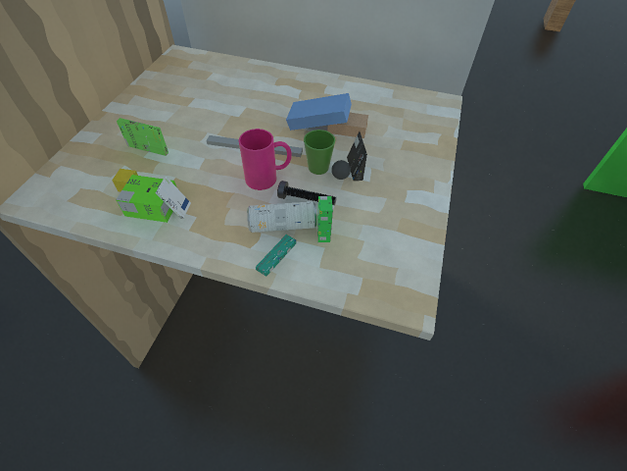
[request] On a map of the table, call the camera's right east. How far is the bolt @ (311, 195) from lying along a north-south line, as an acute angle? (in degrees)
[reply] 76
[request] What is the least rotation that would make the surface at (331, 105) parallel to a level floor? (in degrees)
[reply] 19
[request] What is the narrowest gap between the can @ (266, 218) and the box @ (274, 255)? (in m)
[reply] 0.009
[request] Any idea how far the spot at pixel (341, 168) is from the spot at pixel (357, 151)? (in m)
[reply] 0.060
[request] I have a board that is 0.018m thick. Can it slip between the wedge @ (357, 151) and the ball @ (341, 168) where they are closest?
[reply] No.
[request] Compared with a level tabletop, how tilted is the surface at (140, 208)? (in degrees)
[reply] 89
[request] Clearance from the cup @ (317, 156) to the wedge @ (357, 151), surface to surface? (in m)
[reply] 0.047
